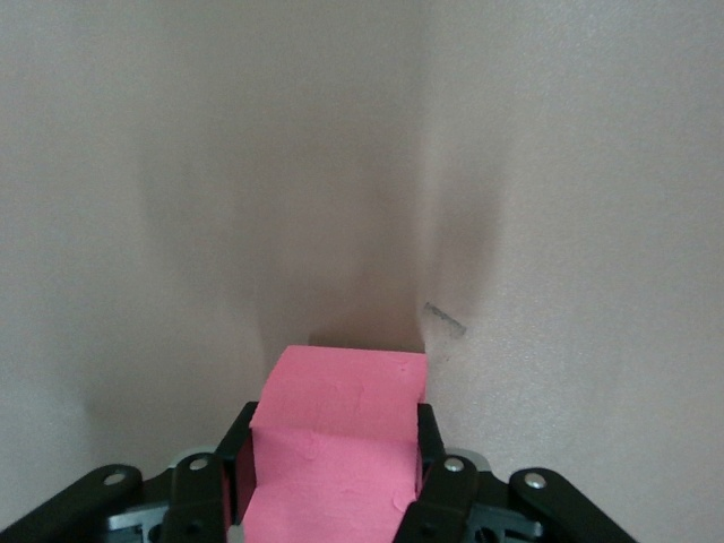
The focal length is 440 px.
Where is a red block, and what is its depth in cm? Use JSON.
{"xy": [341, 442], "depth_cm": 12.8}
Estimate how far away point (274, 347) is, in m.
0.196
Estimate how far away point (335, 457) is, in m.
0.129
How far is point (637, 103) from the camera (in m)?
0.151
